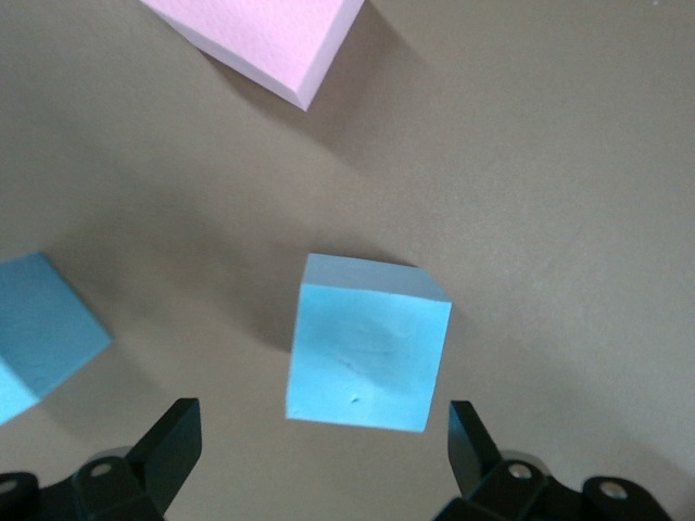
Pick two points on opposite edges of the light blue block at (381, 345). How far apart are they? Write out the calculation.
True size: about 5.6 cm
Edge pixels: (294, 334), (441, 354)
Apparent size = sqrt((441 - 294)^2 + (354 - 334)^2) = 148 px
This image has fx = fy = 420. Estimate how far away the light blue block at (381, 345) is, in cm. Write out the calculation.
Depth = focal length * true size / apparent size = 420 * 5.6 / 148 = 15.9 cm
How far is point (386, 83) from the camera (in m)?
0.20
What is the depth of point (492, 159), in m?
0.21
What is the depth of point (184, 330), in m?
0.23
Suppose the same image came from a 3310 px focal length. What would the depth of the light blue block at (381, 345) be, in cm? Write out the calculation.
Depth = focal length * true size / apparent size = 3310 * 5.6 / 148 = 125.2 cm
